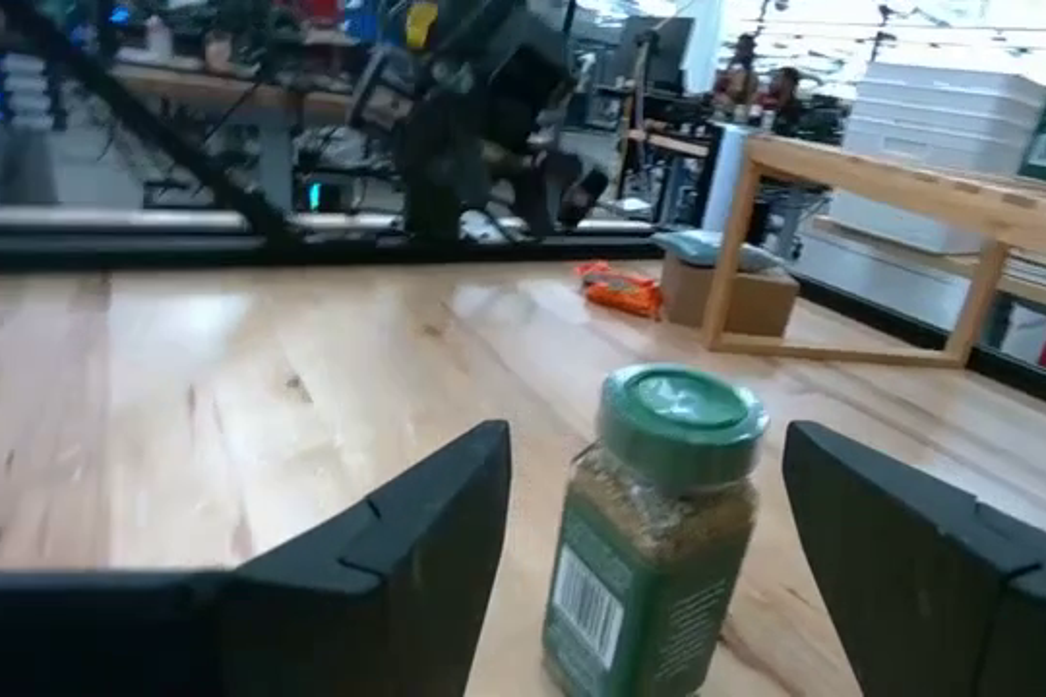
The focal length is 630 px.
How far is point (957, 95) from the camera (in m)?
1.120
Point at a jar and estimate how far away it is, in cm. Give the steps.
Position in the image: (659, 506)
Endpoints: (563, 520), (745, 550)
Size in the image = sqrt((745 - 563)**2 + (550 - 520)**2) = 184 px
Physical size ~ 5.1 cm
Depth = focal length * physical size / size in the image = 630 * 5.1 / 184 = 17.5 cm
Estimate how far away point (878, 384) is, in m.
0.503
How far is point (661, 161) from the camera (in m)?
3.620
